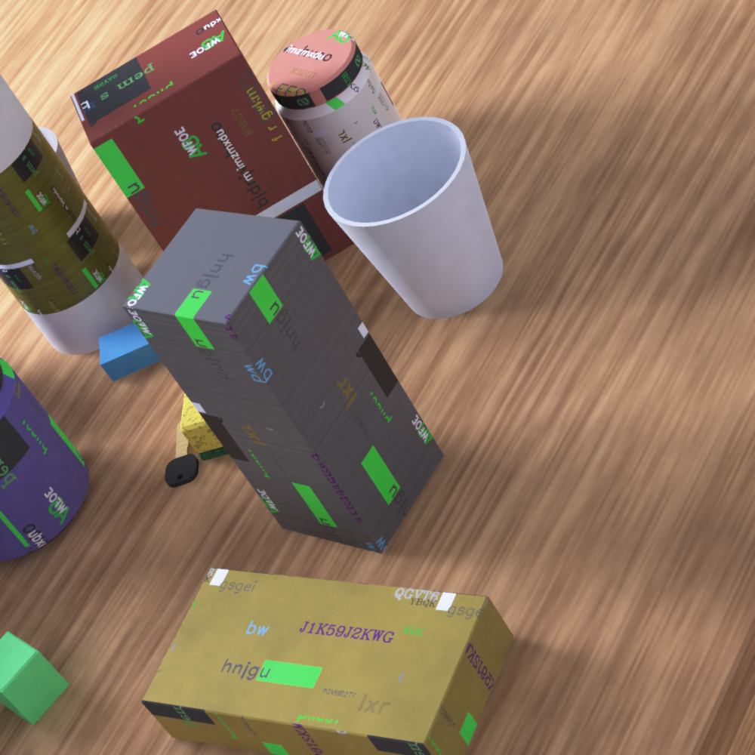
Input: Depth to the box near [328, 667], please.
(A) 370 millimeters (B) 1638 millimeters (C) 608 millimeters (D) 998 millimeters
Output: (D) 998 millimeters
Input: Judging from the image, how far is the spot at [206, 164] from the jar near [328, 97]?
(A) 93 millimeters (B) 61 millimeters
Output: (A) 93 millimeters
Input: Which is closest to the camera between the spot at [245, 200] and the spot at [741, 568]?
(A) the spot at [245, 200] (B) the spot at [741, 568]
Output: (B) the spot at [741, 568]
